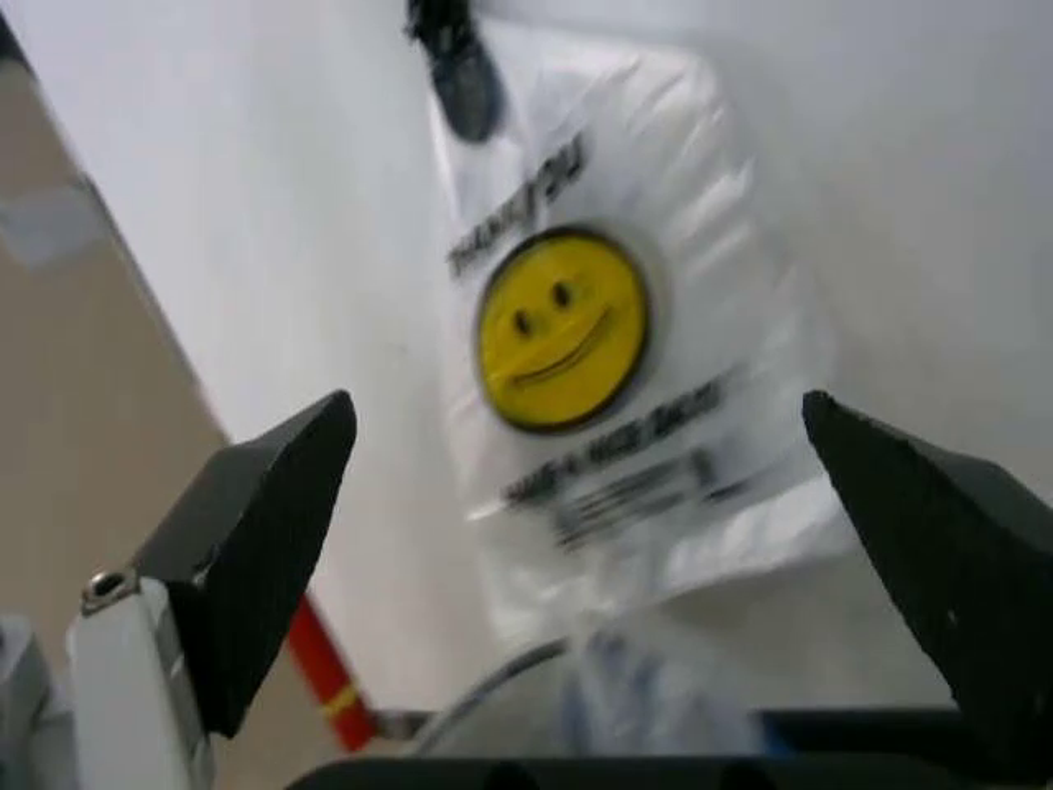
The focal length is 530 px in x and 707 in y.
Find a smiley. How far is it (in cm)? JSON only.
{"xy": [565, 313], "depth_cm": 39.2}
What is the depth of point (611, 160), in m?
0.349
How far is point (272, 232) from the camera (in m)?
0.653
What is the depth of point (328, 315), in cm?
64.5
